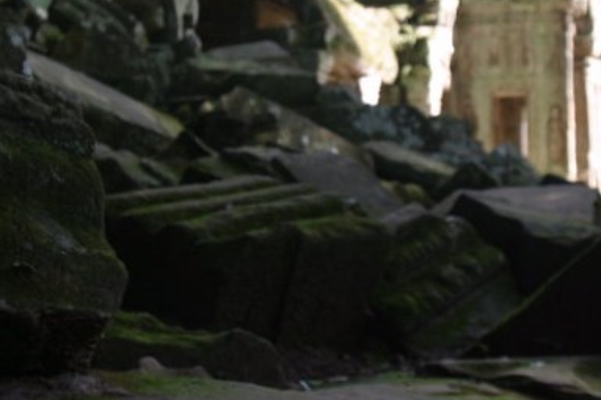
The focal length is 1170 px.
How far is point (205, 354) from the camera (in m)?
2.209
